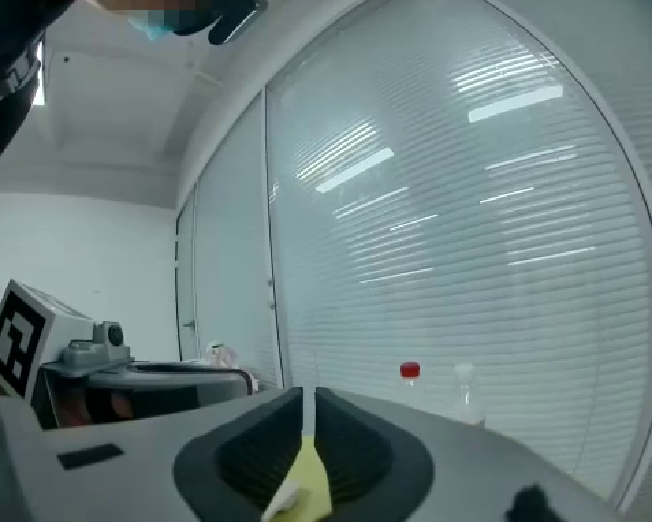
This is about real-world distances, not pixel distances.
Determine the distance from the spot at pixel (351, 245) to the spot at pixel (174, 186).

292.5 centimeters

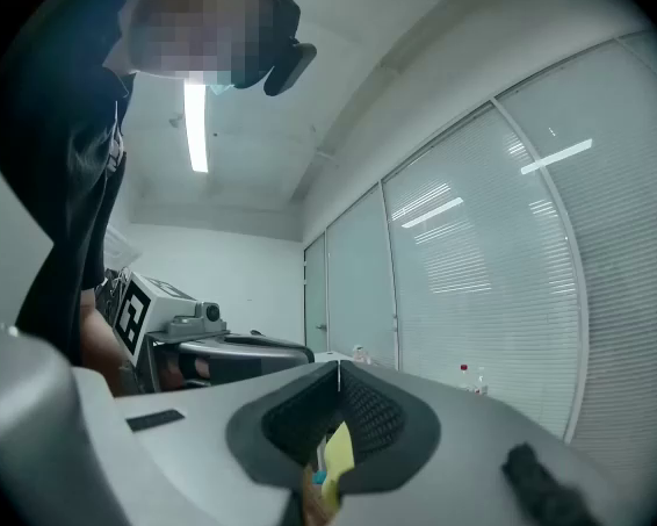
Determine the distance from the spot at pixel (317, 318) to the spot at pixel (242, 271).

148.2 centimeters

